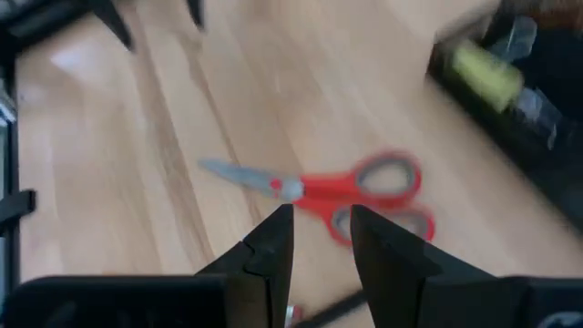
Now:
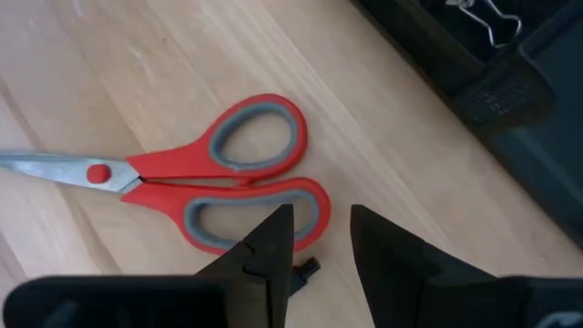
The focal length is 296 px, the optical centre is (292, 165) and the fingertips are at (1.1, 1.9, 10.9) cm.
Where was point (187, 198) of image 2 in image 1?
[335, 208]
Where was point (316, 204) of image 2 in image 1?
[427, 223]
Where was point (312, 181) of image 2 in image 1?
[423, 210]
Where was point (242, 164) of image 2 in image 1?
[376, 191]
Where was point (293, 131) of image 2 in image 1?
[411, 176]
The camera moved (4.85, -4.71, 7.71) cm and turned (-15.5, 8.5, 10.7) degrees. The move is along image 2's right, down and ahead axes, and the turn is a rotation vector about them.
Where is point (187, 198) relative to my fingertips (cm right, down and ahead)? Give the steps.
Same point in image 1: (335, 208)
Lens distortion: small
Without the rotation = (335, 208) rotated by (15.5, -8.5, -10.7) degrees = (290, 123)
Shift in x = 290 - 187 = 103 px
Pixels from centre = 290 - 292 = -2 px
Depth = (focal length · move right - pixels from centre · move ahead) / shift = (296 · 4.85 - (-2) · 7.71) / 103 = (1435.6 - (-15.42)) / 103 = 1451.02 / 103 = 14.1 cm
Right of the camera = (x - centre x) · depth / focal length = (187 - 292) · 14.1 / 296 = -5.0 cm
Down from the camera = (y - centre y) · depth / focal length = (198 - 165) · 14.1 / 296 = 1.6 cm
Offset = (right, down, depth) - fingertips = (-5.0, 1.6, 14.1) - (1.1, 1.9, 10.9) = (-6.1, -0.3, 3.2) cm
Would the fingertips close on that exact spot? no
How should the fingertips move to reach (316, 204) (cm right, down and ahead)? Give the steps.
Same point in image 1: (427, 223)
Lens distortion: small
Without the rotation = (427, 223) rotated by (15.5, -8.5, -10.7) degrees = (377, 121)
Shift in y = 121 - 204 = -83 px
Pixels from centre = 121 - 165 = -44 px
Depth = (focal length · move down - pixels from centre · move ahead) / shift = (296 · (-4.71) - (-44) · 7.71) / (-83) = (-1394.16 - (-339.24)) / (-83) = -1054.92 / (-83) = 12.7 cm
Right of the camera = (x - centre x) · depth / focal length = (316 - 292) · 12.7 / 296 = 1.0 cm
Down from the camera = (y - centre y) · depth / focal length = (204 - 165) · 12.7 / 296 = 1.7 cm
Offset = (right, down, depth) - fingertips = (1.0, 1.7, 12.7) - (1.1, 1.9, 10.9) = (-0.1, -0.2, 1.8) cm
Would the fingertips close on that exact spot? no
